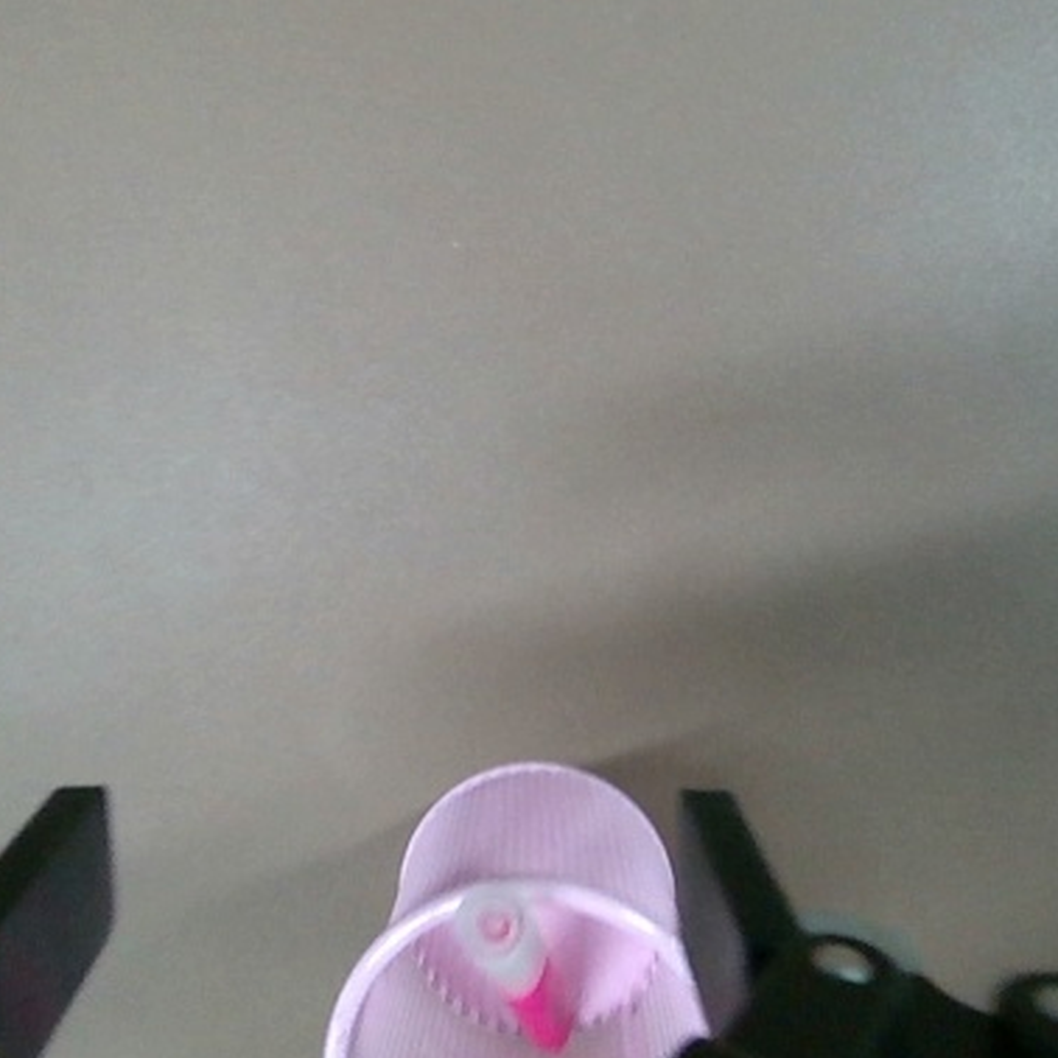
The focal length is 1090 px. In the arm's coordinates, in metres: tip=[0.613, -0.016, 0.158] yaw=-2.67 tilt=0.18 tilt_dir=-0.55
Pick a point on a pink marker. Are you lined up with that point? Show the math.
Pink marker: at (519, 967)
Spot straight below the gripper: (482, 696)
Gap right in the image ≈ 0.010 m
Gap up in the image ≈ -0.073 m
Image right, in the arm's axes = (cos(yaw), sin(yaw)) = (cos(-2.67), sin(-2.67)) = (-0.891, -0.454)
Image up, in the arm's axes = (-sin(yaw), cos(yaw)) = (0.454, -0.891)
Move = gap right * image right + gap up * image up = 0.010 * (-0.891, -0.454) + (-0.073) * (0.454, -0.891) = (-0.042, 0.061) m
New position = tip + move = (0.613, -0.016) + (-0.042, 0.061) = (0.571, 0.045) m
Length of the move = sqrt((-0.042)^2 + 0.061^2) = 0.074 m
Lined up (within 0.02 m)? 0.074 >= 0.02, so no
